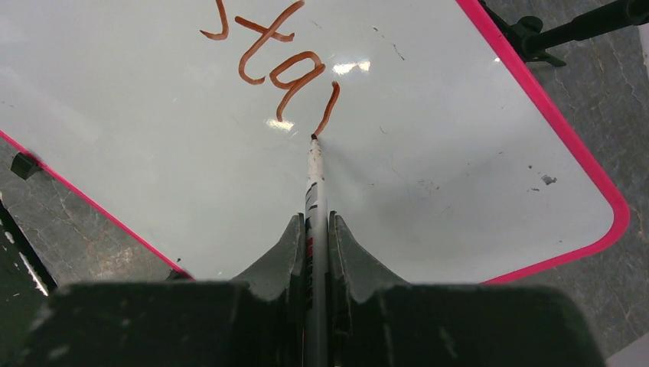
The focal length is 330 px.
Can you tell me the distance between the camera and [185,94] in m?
0.189

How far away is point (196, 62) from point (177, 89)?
0.023 m

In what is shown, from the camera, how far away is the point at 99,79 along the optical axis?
200mm

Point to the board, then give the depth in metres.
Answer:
[428, 177], 0.177 metres

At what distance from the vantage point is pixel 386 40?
0.145m

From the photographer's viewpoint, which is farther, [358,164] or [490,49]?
[358,164]

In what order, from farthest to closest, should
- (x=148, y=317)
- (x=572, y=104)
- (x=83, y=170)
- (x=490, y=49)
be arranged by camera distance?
(x=572, y=104)
(x=83, y=170)
(x=490, y=49)
(x=148, y=317)

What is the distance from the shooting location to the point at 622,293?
0.450m

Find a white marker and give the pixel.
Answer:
(315,191)

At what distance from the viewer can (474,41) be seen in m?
0.136

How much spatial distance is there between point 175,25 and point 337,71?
0.087 m

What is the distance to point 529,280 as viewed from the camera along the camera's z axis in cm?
41.5

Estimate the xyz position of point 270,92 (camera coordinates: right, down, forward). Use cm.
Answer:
(-2.8, -4.9, 17.4)

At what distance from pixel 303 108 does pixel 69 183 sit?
0.730 ft

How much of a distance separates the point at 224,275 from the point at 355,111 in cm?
19.3

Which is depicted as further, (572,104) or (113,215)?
(572,104)

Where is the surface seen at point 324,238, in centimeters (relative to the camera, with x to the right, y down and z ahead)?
(0.0, 1.8, 11.0)

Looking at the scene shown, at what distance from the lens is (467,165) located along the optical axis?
0.549ft

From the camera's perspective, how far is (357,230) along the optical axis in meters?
0.213
